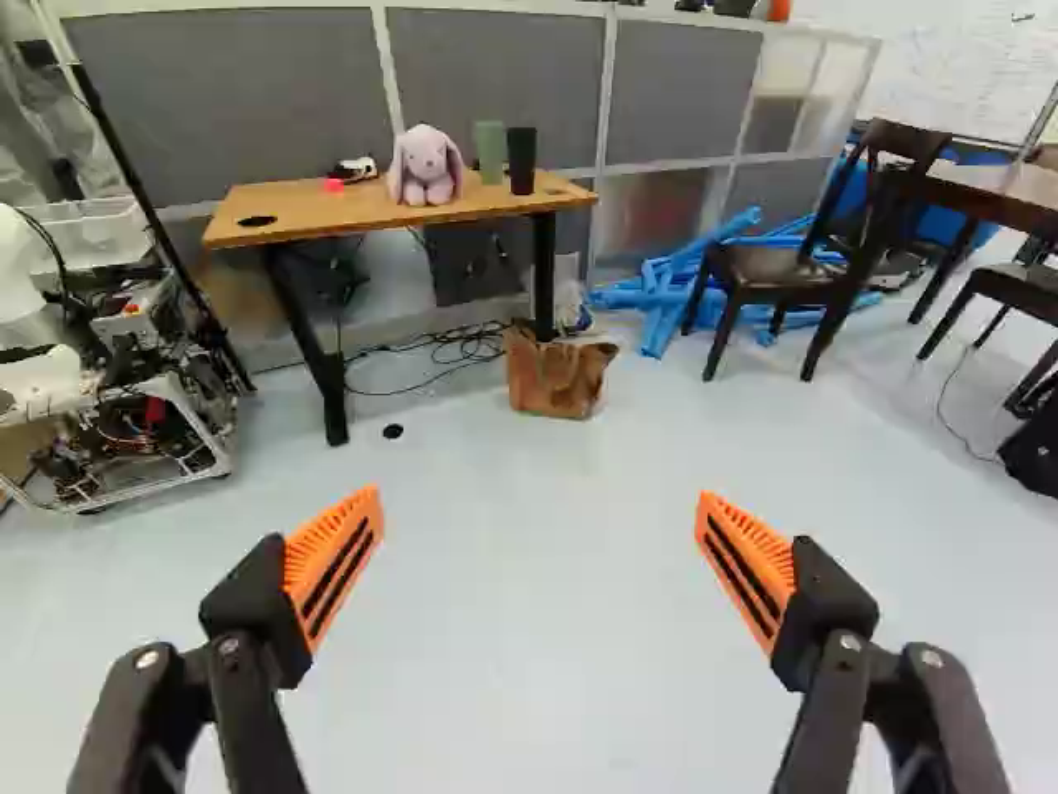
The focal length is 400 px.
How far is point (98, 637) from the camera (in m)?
0.881
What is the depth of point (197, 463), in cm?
117.4
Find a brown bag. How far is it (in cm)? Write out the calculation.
Pixel: (556, 379)
Opposite edges: (506, 366), (602, 384)
Span in pixels = √((602 - 506)² + (384 - 366)²) = 98 px
True span ≈ 34.7 cm
Distance = focal length × true span / span in pixels = 400 × 34.7 / 98 = 141.6 cm
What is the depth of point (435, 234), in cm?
167.4
